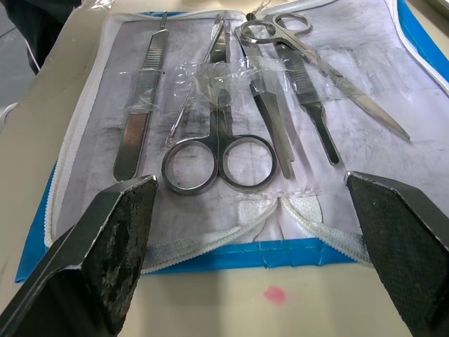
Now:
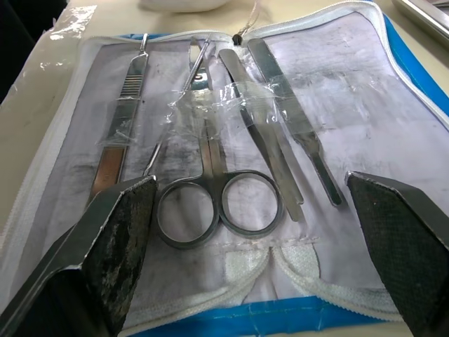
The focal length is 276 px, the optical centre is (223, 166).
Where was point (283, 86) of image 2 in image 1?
[294, 61]
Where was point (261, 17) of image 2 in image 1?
out of view
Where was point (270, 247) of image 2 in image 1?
[278, 197]
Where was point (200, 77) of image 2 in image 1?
[219, 51]
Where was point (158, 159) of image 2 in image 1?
[179, 123]
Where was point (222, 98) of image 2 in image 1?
[237, 70]
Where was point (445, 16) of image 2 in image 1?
out of view
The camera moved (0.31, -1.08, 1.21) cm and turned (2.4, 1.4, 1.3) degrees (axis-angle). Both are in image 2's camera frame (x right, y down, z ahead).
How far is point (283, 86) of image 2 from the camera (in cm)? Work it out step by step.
Match in image 1: (294, 61)
Lens distortion: small
Without the rotation = (294, 61) rotated by (-2.4, -1.4, -1.3) degrees = (284, 73)
Disparity in y = 73 - 86 = -13 px
Pixels from centre = 73 - 166 = -93 px
Depth = (focal length × move down - pixels from centre × move ahead) / disparity = (276 × (-1.08) - (-93) × 1.21) / (-13) = (-298.08 - (-112.53)) / (-13) = -185.55 / (-13) = 14.3 cm
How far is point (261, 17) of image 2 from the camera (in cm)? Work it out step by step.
Match in image 1: out of view, so can't triangulate
Estimated depth ≈ 18.0 cm
